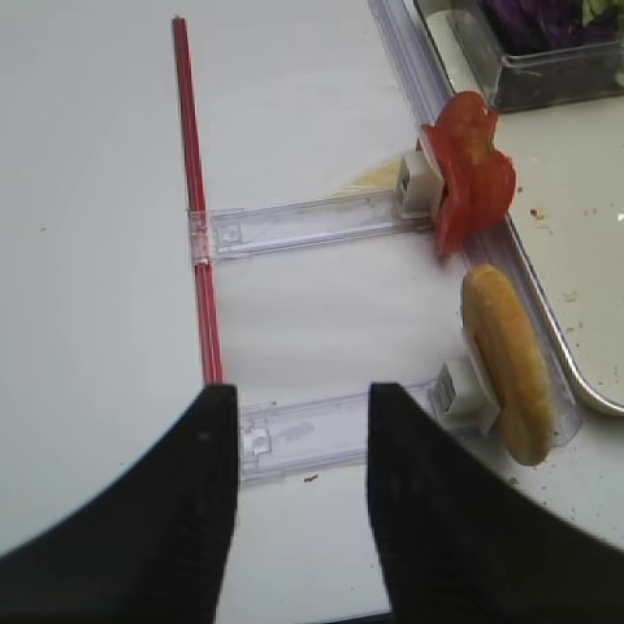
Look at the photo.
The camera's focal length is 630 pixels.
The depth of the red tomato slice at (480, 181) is 36.2 centimeters.
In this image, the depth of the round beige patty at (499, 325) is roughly 27.2 centimeters.
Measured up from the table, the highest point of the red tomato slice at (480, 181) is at 5.3 centimeters.
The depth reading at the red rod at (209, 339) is 36.6 centimeters.
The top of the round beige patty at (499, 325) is 9.1 centimeters above the table.
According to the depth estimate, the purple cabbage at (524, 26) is 44.2 centimeters from the camera.
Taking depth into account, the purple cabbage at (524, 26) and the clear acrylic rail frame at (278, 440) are 32.6 centimeters apart.
